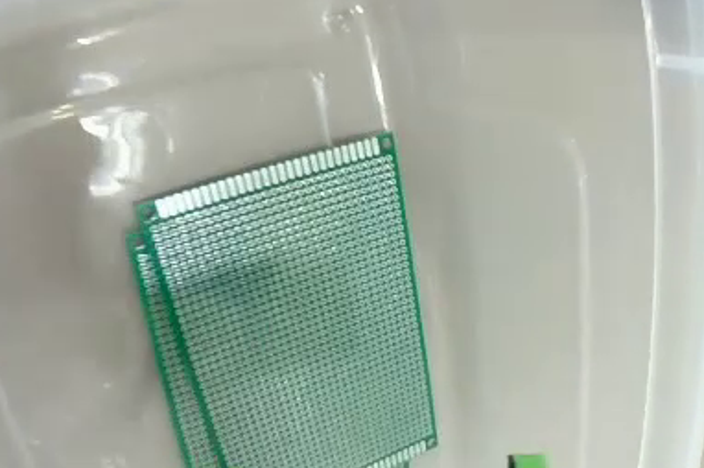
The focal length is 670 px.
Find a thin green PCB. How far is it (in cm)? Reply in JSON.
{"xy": [281, 260], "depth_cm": 19.8}
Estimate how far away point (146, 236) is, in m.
0.180
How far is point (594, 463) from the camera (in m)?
0.191
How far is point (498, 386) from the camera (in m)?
0.227
